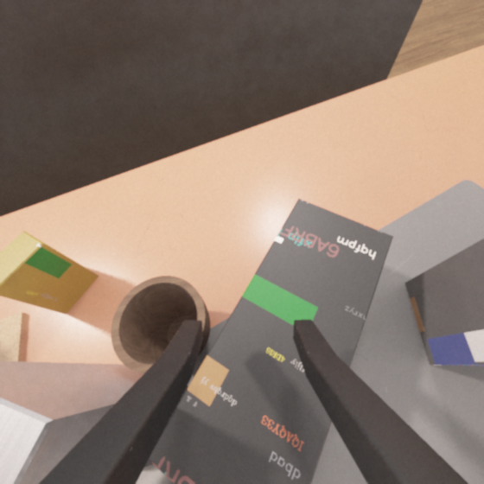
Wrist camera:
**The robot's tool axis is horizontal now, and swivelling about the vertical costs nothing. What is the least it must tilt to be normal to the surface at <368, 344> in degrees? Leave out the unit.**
90

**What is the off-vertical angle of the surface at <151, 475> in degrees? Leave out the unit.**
0

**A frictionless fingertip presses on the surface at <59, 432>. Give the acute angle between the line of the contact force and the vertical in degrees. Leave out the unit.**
90

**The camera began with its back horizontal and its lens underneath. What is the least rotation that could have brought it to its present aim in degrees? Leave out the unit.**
28

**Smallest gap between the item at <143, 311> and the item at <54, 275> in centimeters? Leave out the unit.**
7

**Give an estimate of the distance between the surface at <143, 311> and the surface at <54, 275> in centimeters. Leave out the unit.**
8

